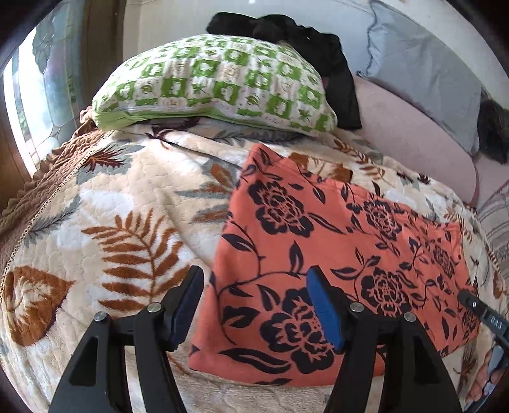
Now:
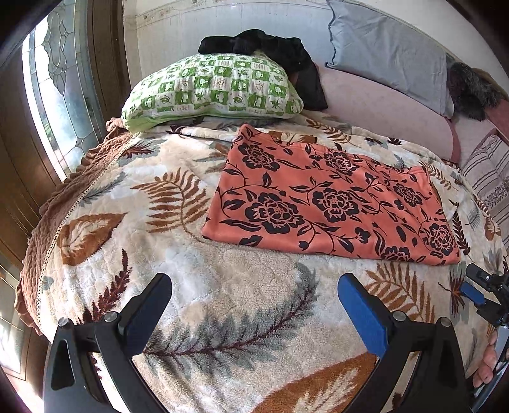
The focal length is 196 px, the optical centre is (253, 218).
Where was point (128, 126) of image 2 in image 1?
[99, 122]
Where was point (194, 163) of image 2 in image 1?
[176, 199]
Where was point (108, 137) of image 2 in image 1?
[77, 133]
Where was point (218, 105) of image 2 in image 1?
[222, 105]
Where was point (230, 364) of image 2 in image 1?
out of view
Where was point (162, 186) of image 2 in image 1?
[122, 239]
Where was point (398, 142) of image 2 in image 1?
[428, 181]
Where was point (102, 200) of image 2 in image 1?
[47, 244]
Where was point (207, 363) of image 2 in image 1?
out of view
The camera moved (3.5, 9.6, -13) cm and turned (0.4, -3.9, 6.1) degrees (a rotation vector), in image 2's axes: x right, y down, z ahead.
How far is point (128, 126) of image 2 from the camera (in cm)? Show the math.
Same point in image 1: (99, 122)
Lens distortion: too large to triangulate
Depth ≈ 41.3 cm
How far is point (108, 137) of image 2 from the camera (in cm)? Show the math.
Same point in image 1: (77, 133)
Lens distortion: too large to triangulate
Depth ≈ 44.5 cm
